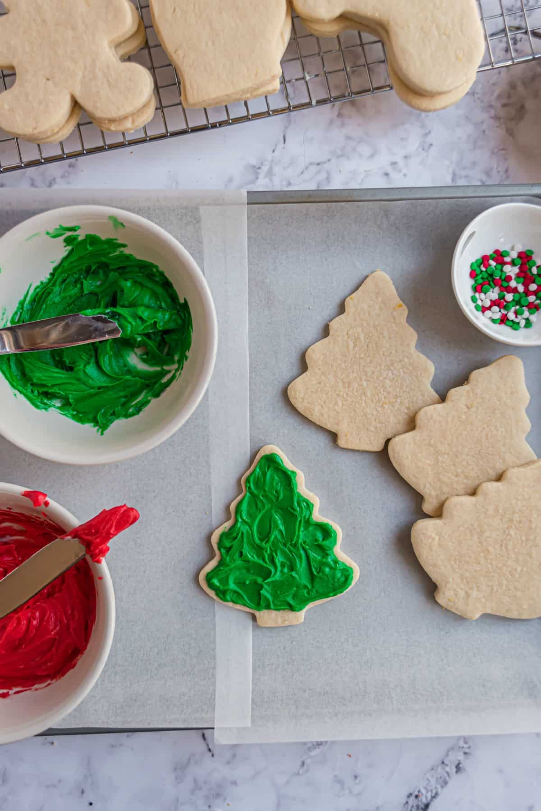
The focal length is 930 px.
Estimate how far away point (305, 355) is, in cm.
49.1
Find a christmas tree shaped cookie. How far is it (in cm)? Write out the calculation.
Position in the image: (276, 547)
Endpoints: (271, 445), (281, 624)
Apparent size = sqrt((281 - 271)^2 + (624 - 445)^2) = 179 px
True size ≈ 9.4 cm
Distance from the camera = focal length * true size / apparent size = 930 * 9.4 / 179 = 48.8 cm
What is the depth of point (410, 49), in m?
0.456
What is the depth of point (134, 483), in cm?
48.8
